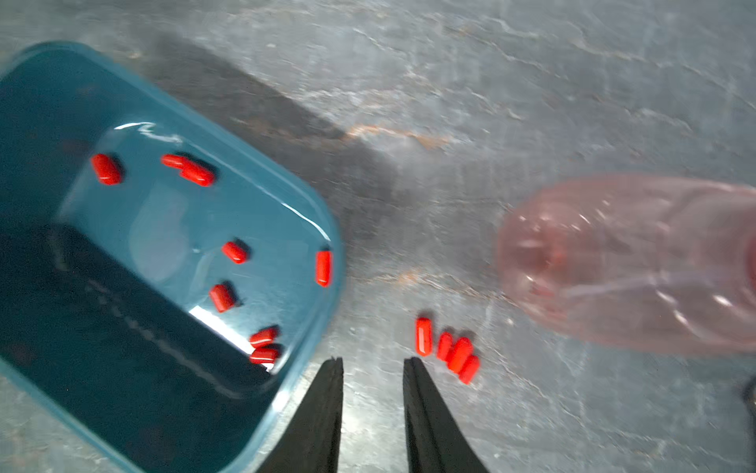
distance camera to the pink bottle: 7.3 in
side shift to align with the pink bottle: Right by 7.0 in
